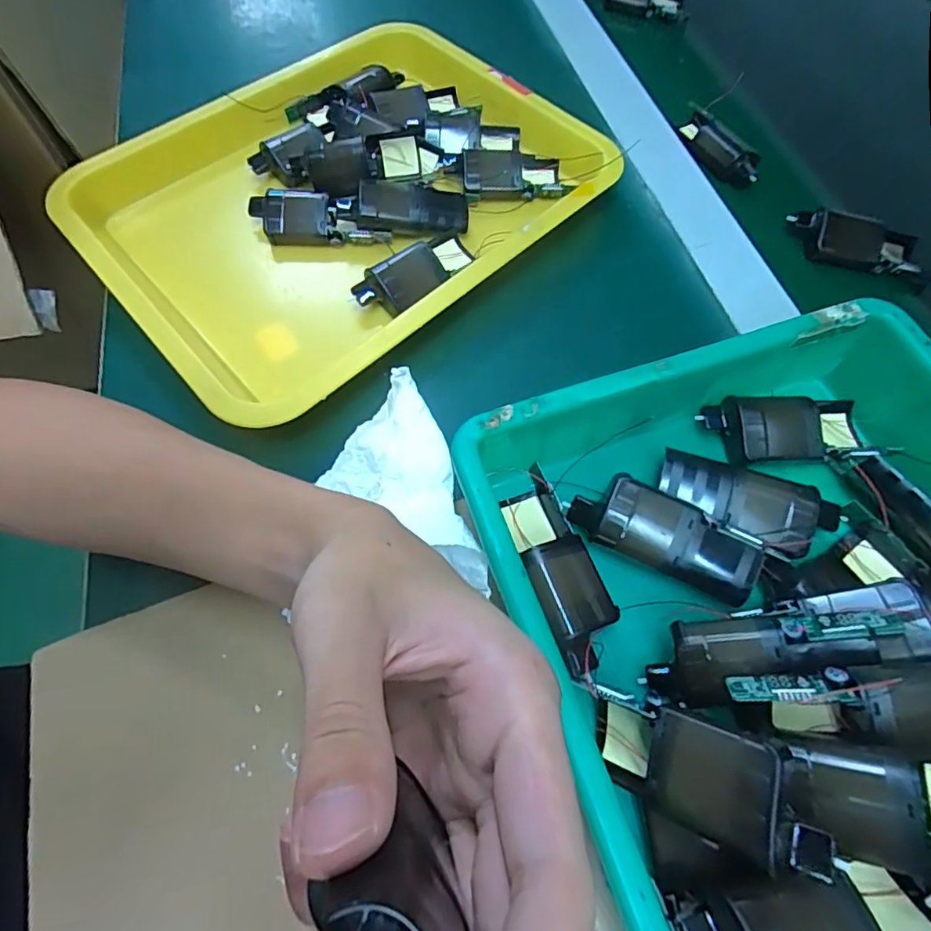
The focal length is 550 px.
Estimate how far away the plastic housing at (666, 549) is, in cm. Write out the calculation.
Endpoints: (574, 497), (755, 583)
Real size ≈ 9.9 cm
Apparent size = sqrt((755 - 574)^2 + (583 - 497)^2) = 200 px
Depth = focal length * real size / apparent size = 550 * 9.9 / 200 = 27.2 cm
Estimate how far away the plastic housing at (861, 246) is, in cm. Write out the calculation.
Endpoints: (785, 222), (914, 249)
Real size ≈ 9.5 cm
Apparent size = sqrt((914 - 785)^2 + (249 - 222)^2) = 132 px
Depth = focal length * real size / apparent size = 550 * 9.5 / 132 = 39.6 cm
